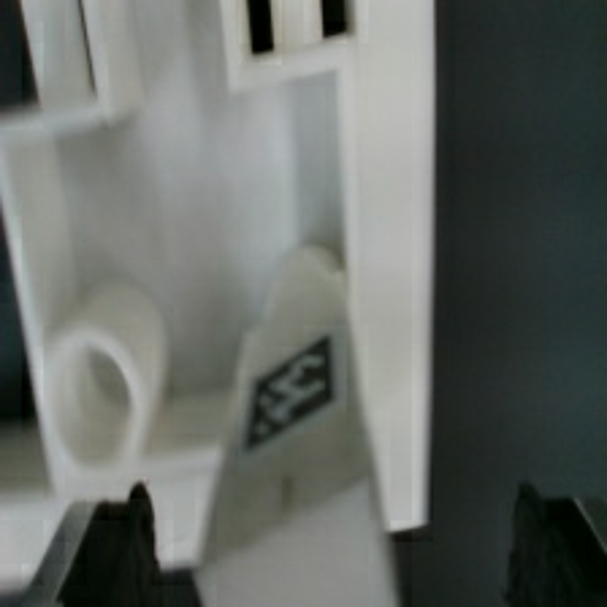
Q: Let me check the distance from the surface at <518, 215> to the surface at <415, 234>.
A: 2.2 inches.
Q: Say whether the surface at <502, 302> is located less than 16 inches from the camera that shot this. Answer yes or no.
A: Yes.
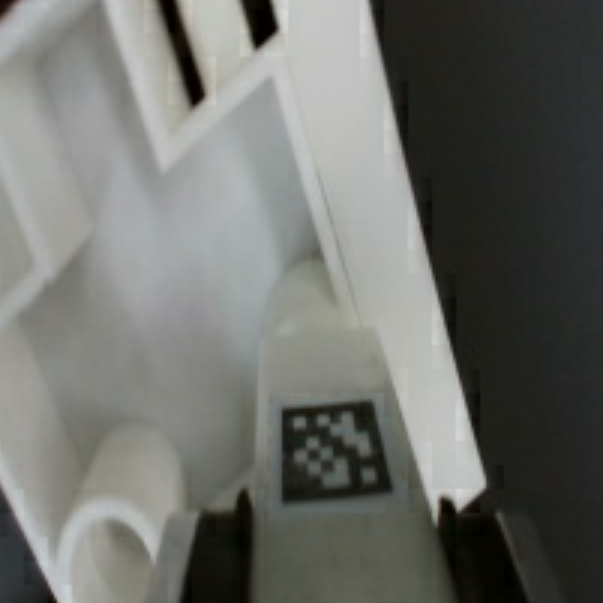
Q: Let me check the distance from the surface at <499, 130> to the surface at <382, 49>.
A: 1.6 inches.
Q: Say whether the surface at <427, 157> is located less than 3.9 inches from the camera that shot this. Answer yes or no.
A: No.
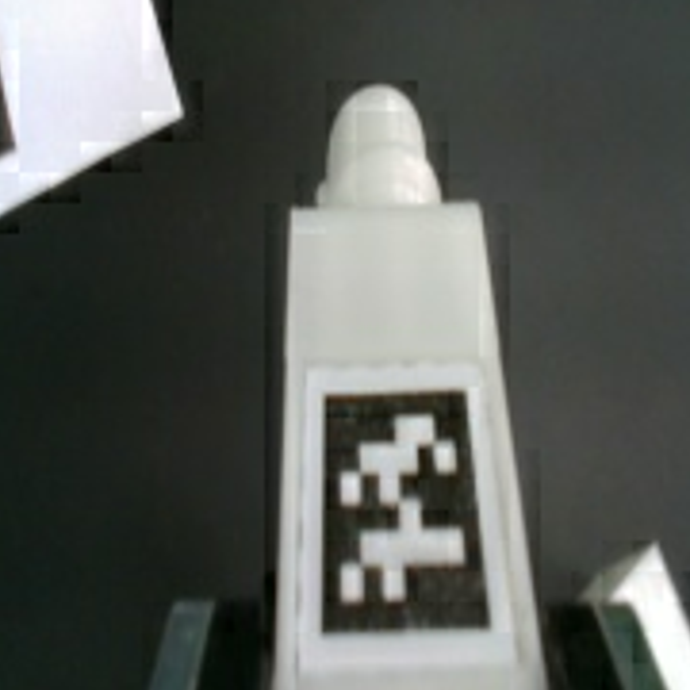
Q: Let me check the distance from the surface at <546, 442> to the surface at <611, 44>.
A: 4.1 inches.
Q: Say whether the surface at <672, 139> is located less than 4.6 inches from the camera that shot this. Answer yes or no.
A: No.
